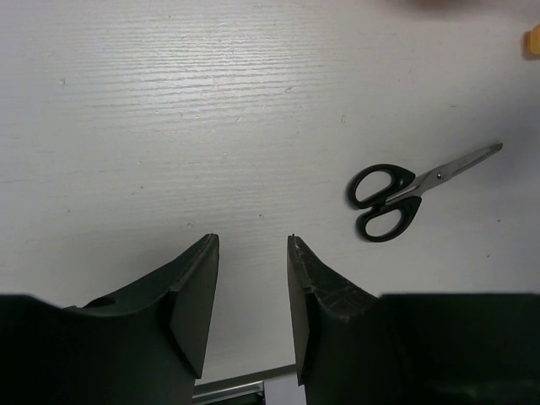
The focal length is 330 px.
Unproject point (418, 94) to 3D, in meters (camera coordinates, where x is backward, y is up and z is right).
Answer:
(-0.270, 0.092, 0.127)

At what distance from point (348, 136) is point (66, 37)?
0.675 ft

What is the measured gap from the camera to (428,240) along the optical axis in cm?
29.5

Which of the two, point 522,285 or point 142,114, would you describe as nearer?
point 142,114

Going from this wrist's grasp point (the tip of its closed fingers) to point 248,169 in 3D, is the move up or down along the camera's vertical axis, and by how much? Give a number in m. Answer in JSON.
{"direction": "up", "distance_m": 0.044}

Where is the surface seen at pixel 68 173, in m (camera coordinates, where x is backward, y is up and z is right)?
(-0.219, 0.022, -0.130)

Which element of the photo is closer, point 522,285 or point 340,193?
point 340,193

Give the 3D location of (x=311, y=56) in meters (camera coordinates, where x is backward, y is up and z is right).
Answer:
(-0.244, 0.111, 0.036)

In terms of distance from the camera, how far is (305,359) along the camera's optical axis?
0.272ft

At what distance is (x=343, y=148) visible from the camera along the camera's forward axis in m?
0.262

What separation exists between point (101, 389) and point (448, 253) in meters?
0.318

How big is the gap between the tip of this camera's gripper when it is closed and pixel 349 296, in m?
0.075

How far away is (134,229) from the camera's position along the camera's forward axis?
23.4 cm

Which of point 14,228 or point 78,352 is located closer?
point 78,352

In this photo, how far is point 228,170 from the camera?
0.798 feet

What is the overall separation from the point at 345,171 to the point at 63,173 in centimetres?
20.4

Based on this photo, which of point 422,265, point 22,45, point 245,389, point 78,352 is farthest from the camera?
point 422,265

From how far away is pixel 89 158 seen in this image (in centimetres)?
22.0

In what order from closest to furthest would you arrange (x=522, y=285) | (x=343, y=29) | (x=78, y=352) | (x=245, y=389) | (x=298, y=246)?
1. (x=78, y=352)
2. (x=298, y=246)
3. (x=343, y=29)
4. (x=245, y=389)
5. (x=522, y=285)

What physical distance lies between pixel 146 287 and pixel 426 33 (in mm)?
287

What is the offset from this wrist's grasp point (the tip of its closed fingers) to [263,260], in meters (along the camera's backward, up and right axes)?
(-0.112, -0.026, 0.005)

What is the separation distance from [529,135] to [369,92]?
0.171 meters

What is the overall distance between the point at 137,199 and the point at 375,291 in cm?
21.2

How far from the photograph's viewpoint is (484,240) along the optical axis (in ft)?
1.021

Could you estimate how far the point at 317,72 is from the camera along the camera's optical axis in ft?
0.811

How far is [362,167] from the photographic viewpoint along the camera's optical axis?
0.268 metres

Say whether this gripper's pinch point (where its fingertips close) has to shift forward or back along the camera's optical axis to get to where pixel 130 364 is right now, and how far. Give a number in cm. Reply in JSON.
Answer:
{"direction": "back", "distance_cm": 9.0}
